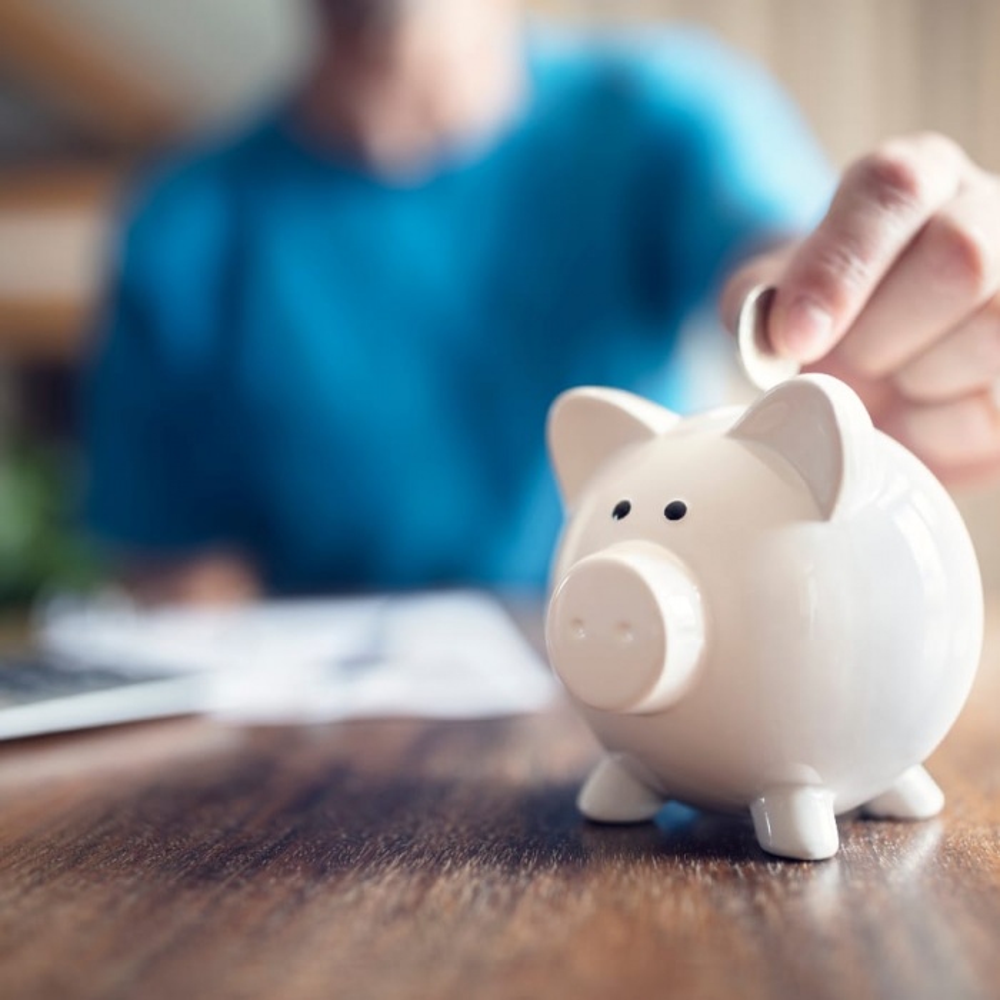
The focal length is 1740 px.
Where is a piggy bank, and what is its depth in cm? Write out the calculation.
Position in the image: (756, 612)
Endpoints: (606, 389), (897, 817)
Span in pixels = √((897 − 606)² + (817 − 389)²) = 518 px
Physical span ≈ 12.5 cm
Distance = focal length × physical span ÷ span in pixels = 1740 × 12.5 ÷ 518 = 42.0 cm
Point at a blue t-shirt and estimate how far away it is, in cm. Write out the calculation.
Position in the image: (422, 317)
Endpoints: (90, 500), (793, 117)
Span in pixels = √((793 − 90)² + (500 − 117)²) = 801 px
Physical span ≈ 48.8 cm
Distance = focal length × physical span ÷ span in pixels = 1740 × 48.8 ÷ 801 = 106.0 cm
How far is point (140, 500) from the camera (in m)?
1.107
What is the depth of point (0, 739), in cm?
55.3
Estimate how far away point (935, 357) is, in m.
0.473
